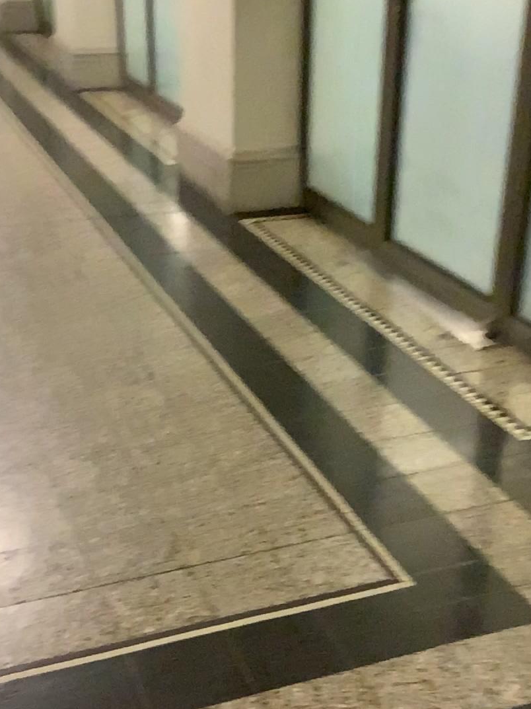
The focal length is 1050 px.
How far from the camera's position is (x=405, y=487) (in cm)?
261

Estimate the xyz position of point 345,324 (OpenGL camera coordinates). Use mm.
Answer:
(283, 104, -3690)

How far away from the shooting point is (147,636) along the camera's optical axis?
81.7 inches

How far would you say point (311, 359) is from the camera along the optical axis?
3.36 m

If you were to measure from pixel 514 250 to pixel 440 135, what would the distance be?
63 centimetres

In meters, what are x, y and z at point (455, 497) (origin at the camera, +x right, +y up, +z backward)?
(0.47, -0.35, -2.58)

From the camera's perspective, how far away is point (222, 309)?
3790 millimetres

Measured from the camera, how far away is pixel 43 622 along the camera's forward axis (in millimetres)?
2120

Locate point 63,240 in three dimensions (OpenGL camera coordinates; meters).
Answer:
(-0.86, 0.48, -4.51)

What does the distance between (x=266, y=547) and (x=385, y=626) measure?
1.21ft

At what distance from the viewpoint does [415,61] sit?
4077 millimetres

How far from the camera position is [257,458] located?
2762 millimetres

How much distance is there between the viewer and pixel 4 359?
11.0ft

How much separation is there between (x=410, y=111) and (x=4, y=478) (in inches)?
91.6

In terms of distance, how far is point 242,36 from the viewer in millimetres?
4772
